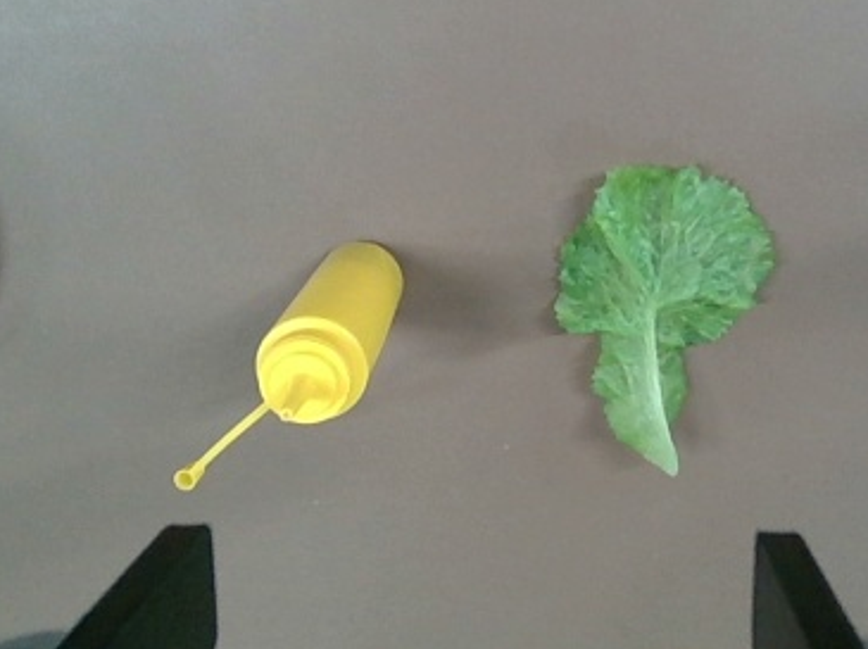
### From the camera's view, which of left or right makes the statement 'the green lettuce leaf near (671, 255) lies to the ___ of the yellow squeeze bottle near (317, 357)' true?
right

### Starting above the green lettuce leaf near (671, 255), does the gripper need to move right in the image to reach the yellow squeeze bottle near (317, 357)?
no

